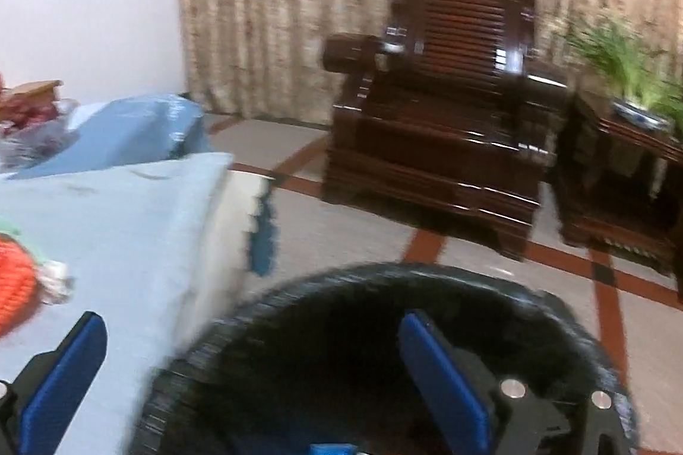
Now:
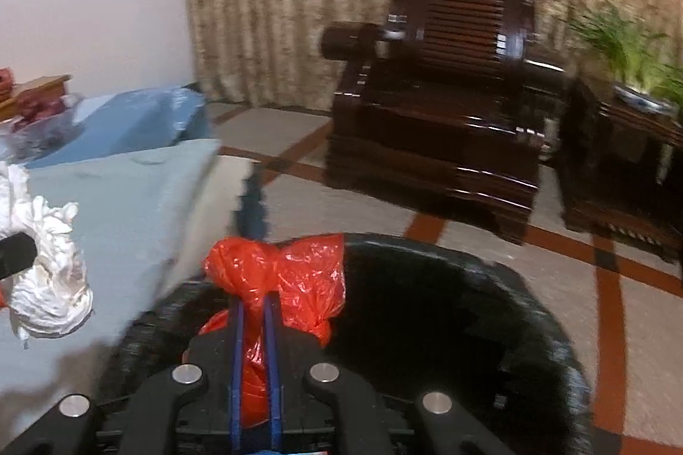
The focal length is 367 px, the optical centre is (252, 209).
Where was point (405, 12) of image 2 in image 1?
[405, 25]
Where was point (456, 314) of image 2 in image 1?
[501, 345]
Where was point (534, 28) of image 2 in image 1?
[534, 43]
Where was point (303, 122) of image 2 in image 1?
[297, 135]
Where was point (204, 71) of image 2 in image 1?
[196, 80]
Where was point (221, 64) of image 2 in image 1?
[214, 73]
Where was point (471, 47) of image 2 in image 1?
[471, 61]
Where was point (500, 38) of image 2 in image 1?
[500, 53]
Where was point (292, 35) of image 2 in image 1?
[287, 46]
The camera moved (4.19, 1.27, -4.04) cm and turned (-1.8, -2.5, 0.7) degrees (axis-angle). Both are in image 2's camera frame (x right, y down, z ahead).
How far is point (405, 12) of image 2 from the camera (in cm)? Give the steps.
In image 1: (405, 25)
Lens distortion: too large to triangulate
Depth by eye ≈ 140.3 cm
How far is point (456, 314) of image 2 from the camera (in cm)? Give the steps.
In image 1: (501, 345)
Lens distortion: too large to triangulate
Depth by eye ≈ 27.0 cm
